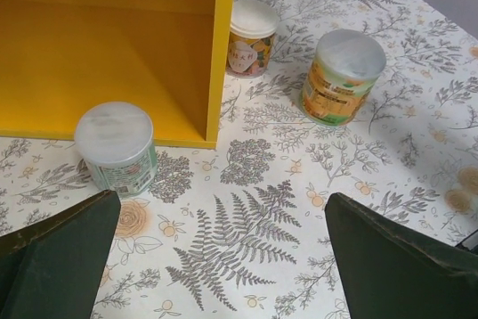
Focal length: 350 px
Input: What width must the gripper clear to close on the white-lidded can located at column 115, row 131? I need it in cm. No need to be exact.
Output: 6 centimeters
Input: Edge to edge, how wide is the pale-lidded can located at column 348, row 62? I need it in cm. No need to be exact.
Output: 7 centimeters
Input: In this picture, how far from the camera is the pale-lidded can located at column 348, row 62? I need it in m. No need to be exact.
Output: 0.36 meters
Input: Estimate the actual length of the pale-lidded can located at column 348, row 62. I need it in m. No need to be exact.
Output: 0.11 meters
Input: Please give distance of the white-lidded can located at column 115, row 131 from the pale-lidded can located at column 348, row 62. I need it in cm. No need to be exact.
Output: 24 centimeters
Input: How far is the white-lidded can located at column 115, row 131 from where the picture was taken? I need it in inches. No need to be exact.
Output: 12 inches
